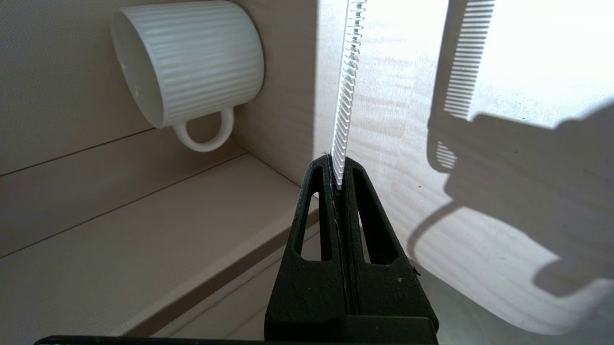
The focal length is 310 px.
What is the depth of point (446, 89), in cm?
17.0
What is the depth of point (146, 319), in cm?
20.0
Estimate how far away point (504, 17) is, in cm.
14.0
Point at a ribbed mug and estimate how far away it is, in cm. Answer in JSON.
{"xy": [192, 62], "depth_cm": 23.3}
